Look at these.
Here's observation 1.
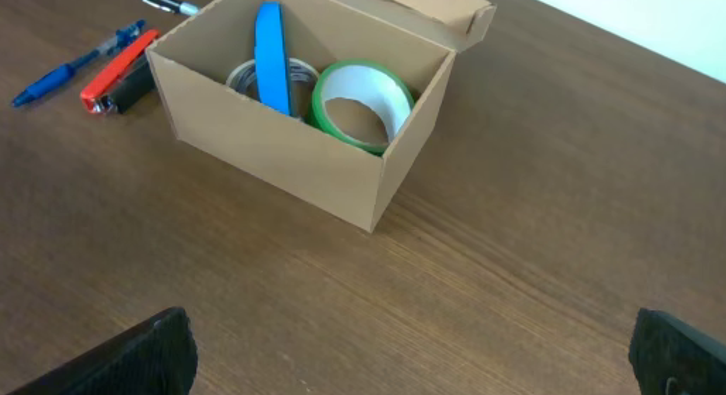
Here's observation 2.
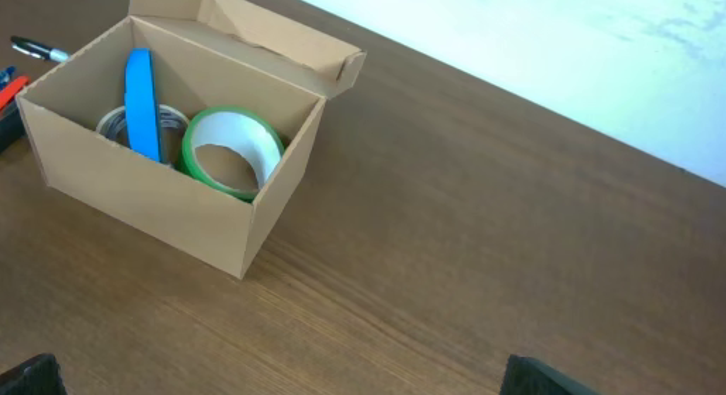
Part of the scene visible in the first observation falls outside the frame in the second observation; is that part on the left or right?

Left.

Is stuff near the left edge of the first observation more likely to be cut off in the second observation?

Yes.

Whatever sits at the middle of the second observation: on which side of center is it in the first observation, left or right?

Right.

